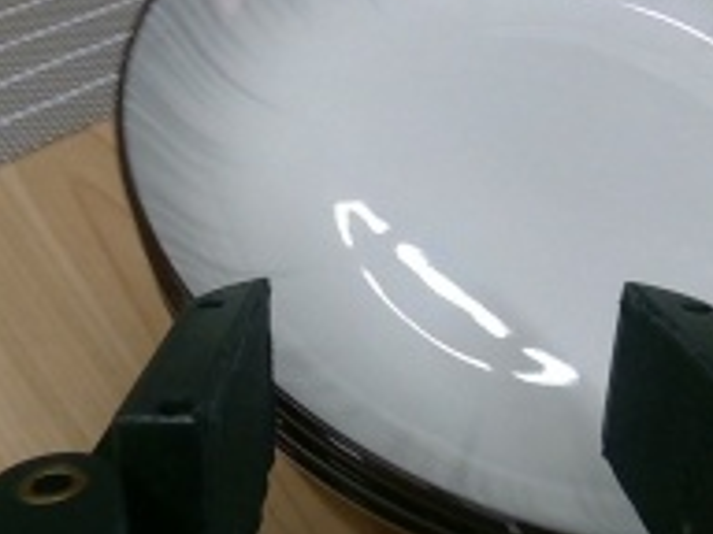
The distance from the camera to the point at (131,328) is 0.17 meters.
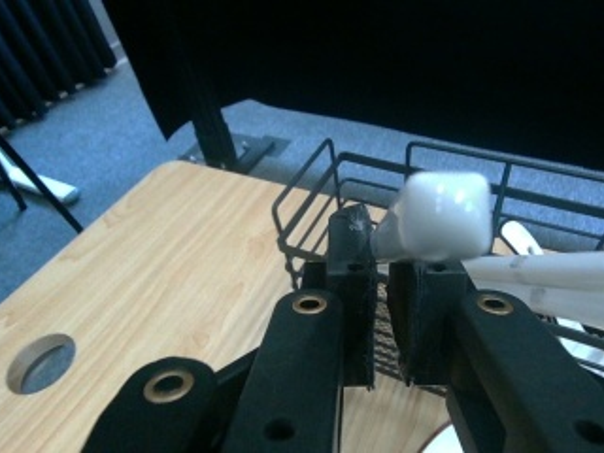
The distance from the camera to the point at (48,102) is 2.03 meters.
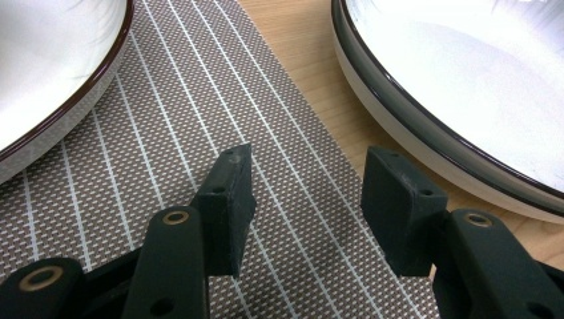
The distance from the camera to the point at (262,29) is 0.16 meters.
